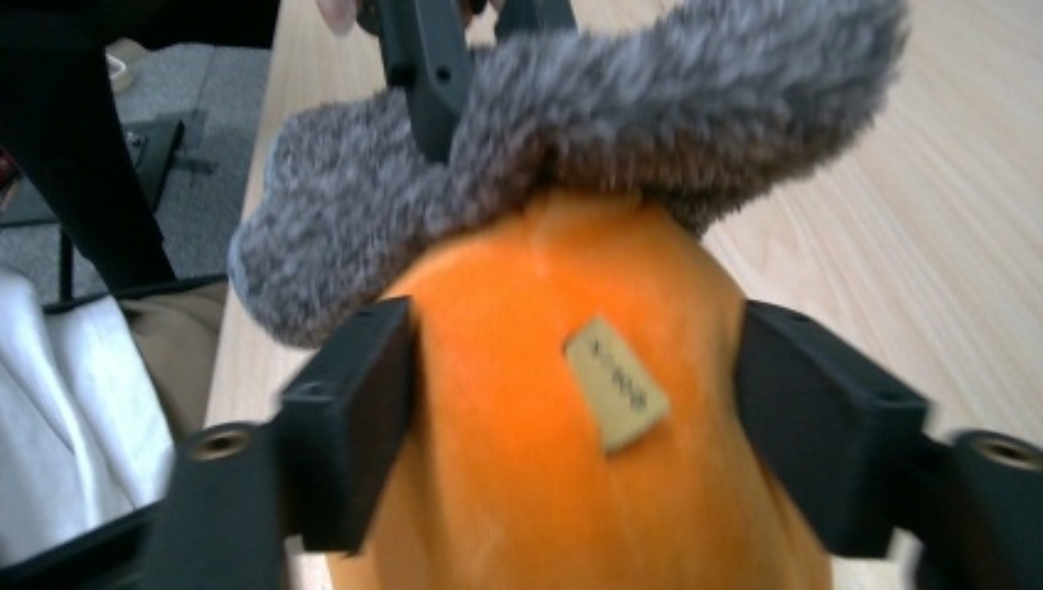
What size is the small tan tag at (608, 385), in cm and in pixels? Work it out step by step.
Actual span ~ 2.0 cm
Endpoints: (572, 336), (642, 432)
Apparent span = sqrt((642 - 572)**2 + (432 - 336)**2) = 119 px
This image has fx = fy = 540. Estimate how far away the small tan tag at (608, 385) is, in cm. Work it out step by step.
Depth = focal length * actual span / apparent span = 540 * 2.0 / 119 = 9.1 cm
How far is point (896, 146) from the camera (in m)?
0.29
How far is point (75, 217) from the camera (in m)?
0.41
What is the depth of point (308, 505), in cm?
6.4
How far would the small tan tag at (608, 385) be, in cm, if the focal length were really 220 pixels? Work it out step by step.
Depth = focal length * actual span / apparent span = 220 * 2.0 / 119 = 3.7 cm
